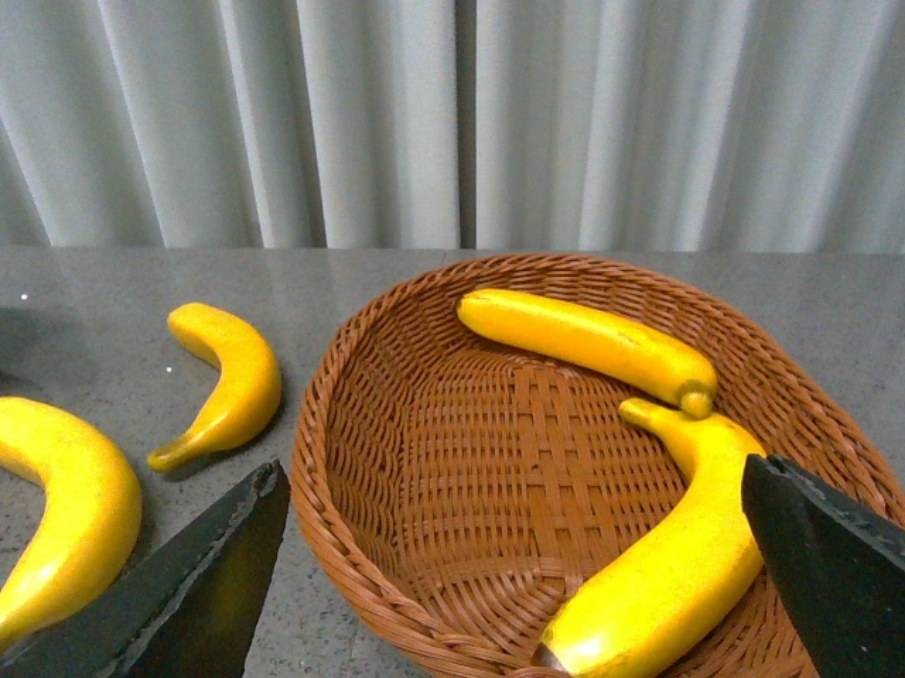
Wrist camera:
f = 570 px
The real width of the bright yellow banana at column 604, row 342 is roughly 0.039 m.
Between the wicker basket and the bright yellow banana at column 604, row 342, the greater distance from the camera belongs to the bright yellow banana.
